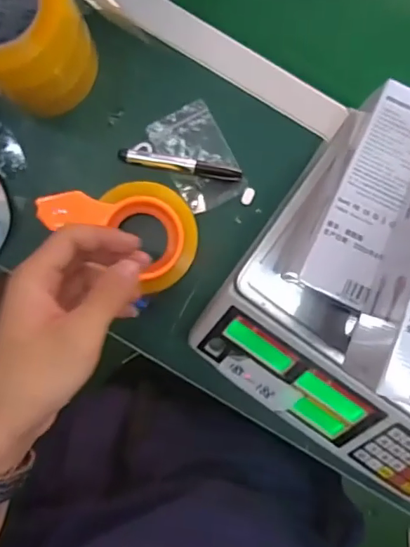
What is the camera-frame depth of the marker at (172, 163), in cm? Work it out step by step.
Edge pixels: (117, 155), (242, 175)
Physical span across the line of sight ≈ 13.4 cm
Span in pixels = √((242 - 117)² + (175 - 155)²) = 127 px
Focal length ≈ 510 px
Distance from the camera = focal length · physical span / span in pixels = 510 · 13.4 / 127 = 53.8 cm
